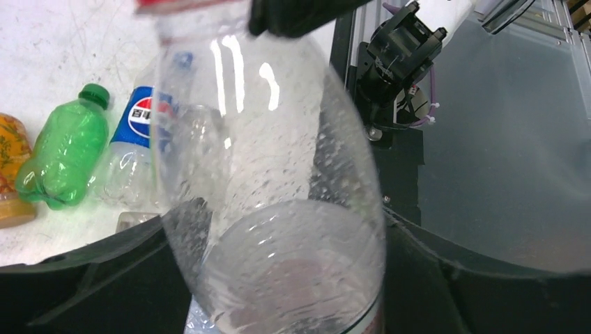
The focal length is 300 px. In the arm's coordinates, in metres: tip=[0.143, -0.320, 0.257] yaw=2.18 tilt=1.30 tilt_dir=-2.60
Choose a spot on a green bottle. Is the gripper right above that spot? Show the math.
Green bottle: pixel (54, 173)
Spot straight below the gripper: (247, 260)
Gap right in the image ≈ -0.201 m
Gap up in the image ≈ 0.071 m
Image right, in the arm's axes = (cos(yaw), sin(yaw)) = (cos(2.18), sin(2.18)) = (-0.572, 0.820)
Image up, in the arm's axes = (-sin(yaw), cos(yaw)) = (-0.820, -0.572)
Move = gap right * image right + gap up * image up = -0.201 * (-0.572, 0.820) + 0.071 * (-0.820, -0.572) = (0.057, -0.205) m
Target = tip + move = (0.143, -0.320) + (0.057, -0.205) = (0.200, -0.525) m
Length of the move = sqrt(0.057^2 + (-0.205)^2) = 0.213 m
Lined up (within 0.02 m)? 0.213 >= 0.02, so no
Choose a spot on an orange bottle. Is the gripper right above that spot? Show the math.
Orange bottle: pixel (17, 210)
Spot straight below the gripper: (247, 260)
Gap right in the image ≈ -0.237 m
Gap up in the image ≈ 0.037 m
Image right, in the arm's axes = (cos(yaw), sin(yaw)) = (cos(2.18), sin(2.18)) = (-0.572, 0.820)
Image up, in the arm's axes = (-sin(yaw), cos(yaw)) = (-0.820, -0.572)
Move = gap right * image right + gap up * image up = -0.237 * (-0.572, 0.820) + 0.037 * (-0.820, -0.572) = (0.105, -0.216) m
Target = tip + move = (0.143, -0.320) + (0.105, -0.216) = (0.248, -0.536) m
Length of the move = sqrt(0.105^2 + (-0.216)^2) = 0.240 m
Lined up (within 0.02 m)? 0.240 >= 0.02, so no
